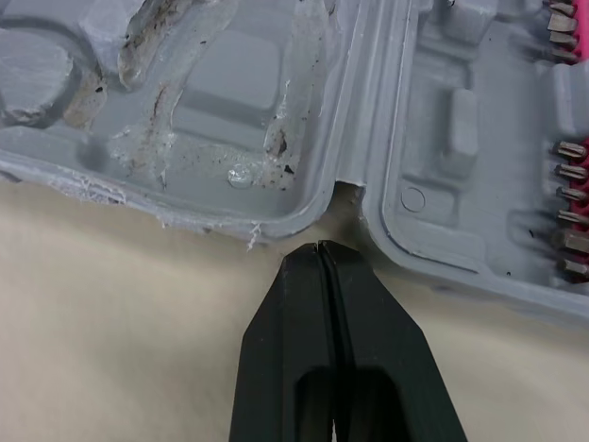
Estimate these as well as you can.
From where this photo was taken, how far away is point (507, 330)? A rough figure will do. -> 4 inches
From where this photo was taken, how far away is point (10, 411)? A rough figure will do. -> 3 inches
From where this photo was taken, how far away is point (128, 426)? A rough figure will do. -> 3 inches
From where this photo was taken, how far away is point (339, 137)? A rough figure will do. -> 4 inches
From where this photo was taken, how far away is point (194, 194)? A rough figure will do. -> 4 inches
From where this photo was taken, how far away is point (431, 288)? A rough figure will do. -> 4 inches
